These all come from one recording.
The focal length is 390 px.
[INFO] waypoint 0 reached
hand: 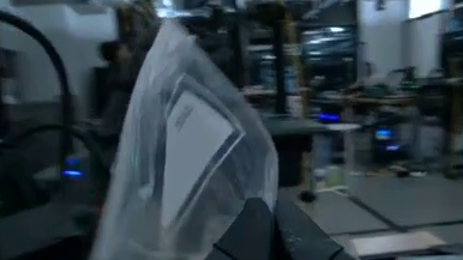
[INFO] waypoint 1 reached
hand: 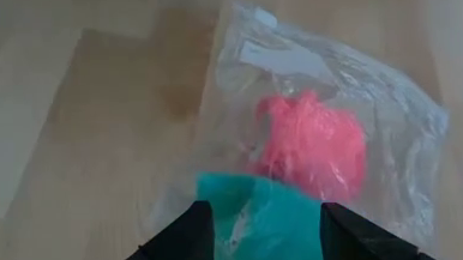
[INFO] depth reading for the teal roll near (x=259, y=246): 15 cm
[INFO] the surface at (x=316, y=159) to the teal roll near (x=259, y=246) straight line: 5 cm
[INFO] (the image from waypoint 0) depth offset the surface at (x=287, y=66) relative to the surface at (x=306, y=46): -354 cm
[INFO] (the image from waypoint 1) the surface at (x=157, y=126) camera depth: 24 cm
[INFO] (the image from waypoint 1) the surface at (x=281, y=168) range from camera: 18 cm
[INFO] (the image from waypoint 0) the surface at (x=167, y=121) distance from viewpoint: 13 cm
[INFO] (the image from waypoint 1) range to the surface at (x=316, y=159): 19 cm
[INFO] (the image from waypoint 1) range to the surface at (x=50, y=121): 22 cm
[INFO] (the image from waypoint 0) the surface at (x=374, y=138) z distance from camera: 447 cm
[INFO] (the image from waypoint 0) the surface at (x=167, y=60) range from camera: 13 cm
